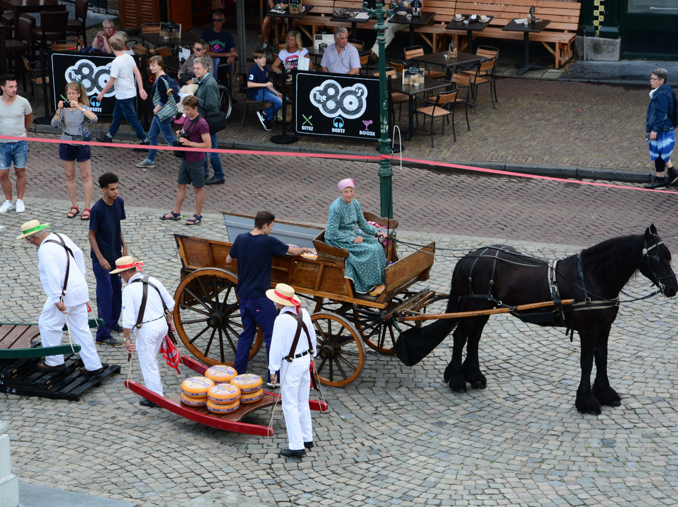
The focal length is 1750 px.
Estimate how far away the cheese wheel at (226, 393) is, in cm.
1588.3
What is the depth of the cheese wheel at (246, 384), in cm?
1625.0
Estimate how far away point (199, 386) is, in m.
16.078
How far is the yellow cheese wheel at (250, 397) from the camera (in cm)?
1621.9
